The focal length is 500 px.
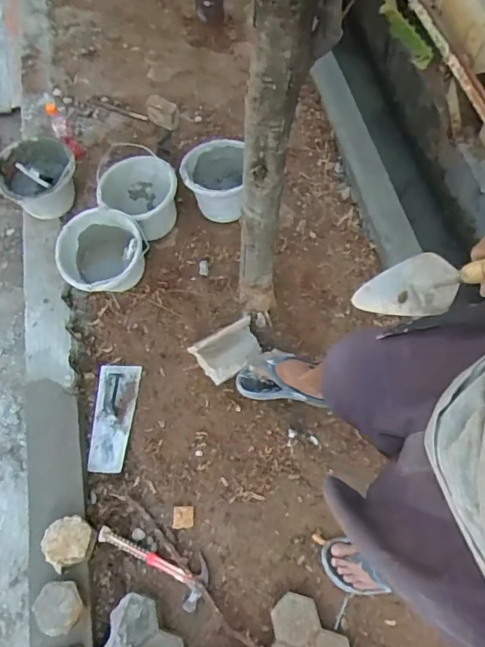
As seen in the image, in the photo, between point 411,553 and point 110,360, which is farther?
point 110,360

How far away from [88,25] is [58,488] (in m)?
2.038

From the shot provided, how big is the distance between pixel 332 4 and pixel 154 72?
1517 millimetres

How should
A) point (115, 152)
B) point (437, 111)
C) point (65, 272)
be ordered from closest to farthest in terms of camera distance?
1. point (65, 272)
2. point (115, 152)
3. point (437, 111)

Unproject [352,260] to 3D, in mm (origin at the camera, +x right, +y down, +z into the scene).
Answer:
(355, -202, 1594)

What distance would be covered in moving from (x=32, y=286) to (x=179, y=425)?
640 mm

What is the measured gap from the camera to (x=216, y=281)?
1539 millimetres

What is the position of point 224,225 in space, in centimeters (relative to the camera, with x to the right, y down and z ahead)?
(-5.9, -31.6, 159.6)

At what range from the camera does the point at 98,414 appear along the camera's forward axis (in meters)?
1.379

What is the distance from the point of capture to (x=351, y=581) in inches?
45.52

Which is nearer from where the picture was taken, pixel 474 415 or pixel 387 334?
pixel 474 415

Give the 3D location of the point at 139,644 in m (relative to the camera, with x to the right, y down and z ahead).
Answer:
(-0.224, 0.697, 1.079)

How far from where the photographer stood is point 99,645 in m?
1.124

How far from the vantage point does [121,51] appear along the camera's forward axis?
2.134 m

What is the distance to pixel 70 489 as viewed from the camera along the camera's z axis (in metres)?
1.183

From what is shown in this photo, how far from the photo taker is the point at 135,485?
1294 mm

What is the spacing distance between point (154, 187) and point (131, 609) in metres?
1.182

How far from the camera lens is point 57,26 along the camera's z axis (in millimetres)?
2238

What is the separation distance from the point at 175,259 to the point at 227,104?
2.412ft

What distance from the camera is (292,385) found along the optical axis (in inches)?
48.72

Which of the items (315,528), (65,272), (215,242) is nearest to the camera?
(315,528)

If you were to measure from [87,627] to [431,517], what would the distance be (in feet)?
3.023

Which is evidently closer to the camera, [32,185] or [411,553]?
[411,553]
